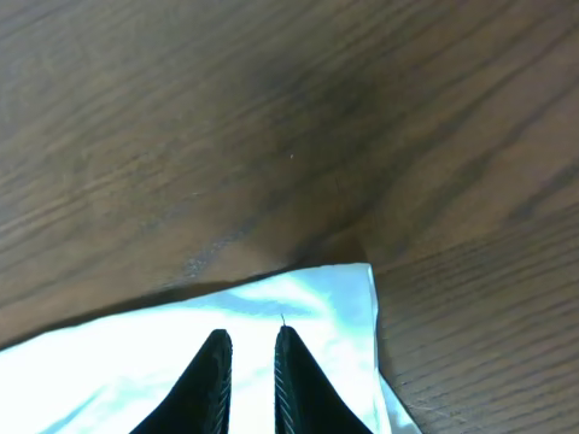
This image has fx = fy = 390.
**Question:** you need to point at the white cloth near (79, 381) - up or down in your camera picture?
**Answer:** Down

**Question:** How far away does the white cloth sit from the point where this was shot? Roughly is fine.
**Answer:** 189 millimetres

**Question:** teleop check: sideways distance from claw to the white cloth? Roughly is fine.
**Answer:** Left by 85 millimetres

